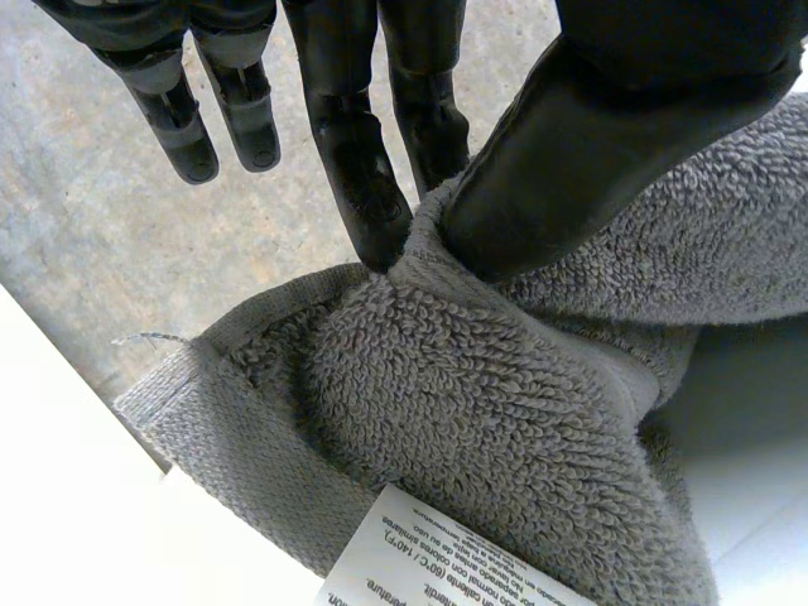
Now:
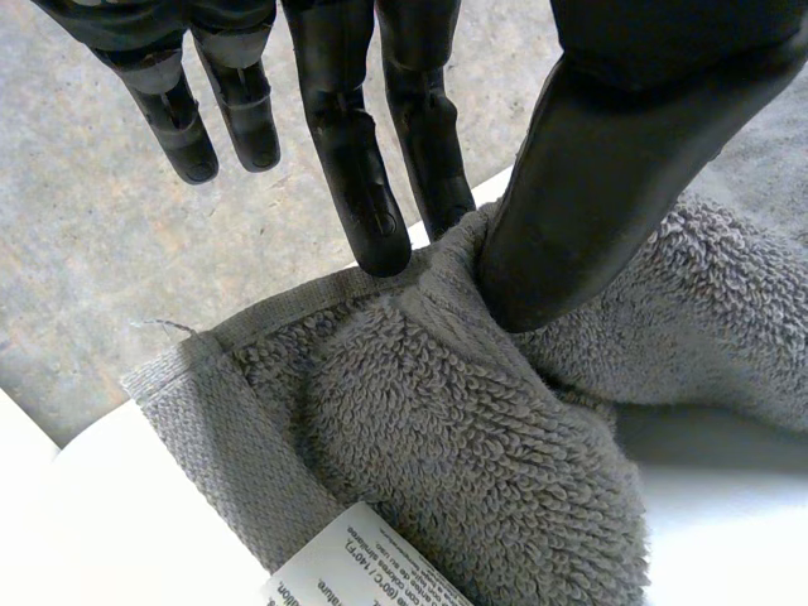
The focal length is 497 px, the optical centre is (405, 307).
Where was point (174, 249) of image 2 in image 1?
[266, 281]
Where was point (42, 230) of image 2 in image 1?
[149, 268]
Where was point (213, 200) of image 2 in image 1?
[301, 233]
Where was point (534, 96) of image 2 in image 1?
hidden
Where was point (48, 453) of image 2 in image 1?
[155, 477]
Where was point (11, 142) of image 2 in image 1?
[125, 188]
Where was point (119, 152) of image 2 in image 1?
[216, 192]
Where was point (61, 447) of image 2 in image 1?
[165, 472]
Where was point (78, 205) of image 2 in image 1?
[181, 243]
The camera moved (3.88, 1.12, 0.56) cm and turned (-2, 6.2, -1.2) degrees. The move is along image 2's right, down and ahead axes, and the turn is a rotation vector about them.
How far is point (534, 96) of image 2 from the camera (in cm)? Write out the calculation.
Match in image 1: hidden, so can't triangulate
Depth ≈ 75.7 cm
